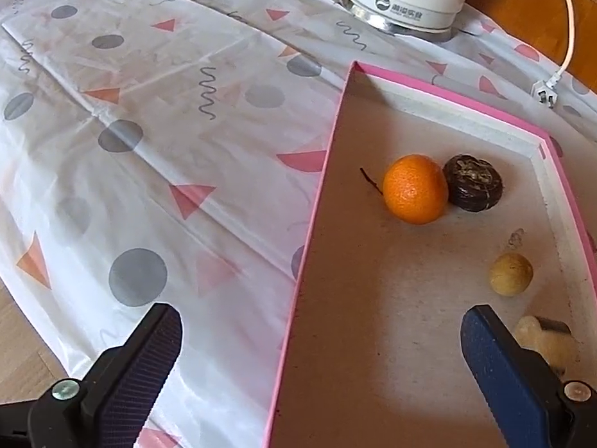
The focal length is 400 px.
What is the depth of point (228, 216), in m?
0.210
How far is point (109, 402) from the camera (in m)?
0.063
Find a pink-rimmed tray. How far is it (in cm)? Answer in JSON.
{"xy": [382, 436], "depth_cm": 15.0}
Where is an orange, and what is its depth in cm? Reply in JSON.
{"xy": [414, 186], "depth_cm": 21.2}
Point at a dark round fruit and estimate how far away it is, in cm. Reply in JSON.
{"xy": [475, 183], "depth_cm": 24.2}
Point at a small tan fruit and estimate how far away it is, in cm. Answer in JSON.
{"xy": [510, 273], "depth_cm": 20.2}
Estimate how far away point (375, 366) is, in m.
0.172
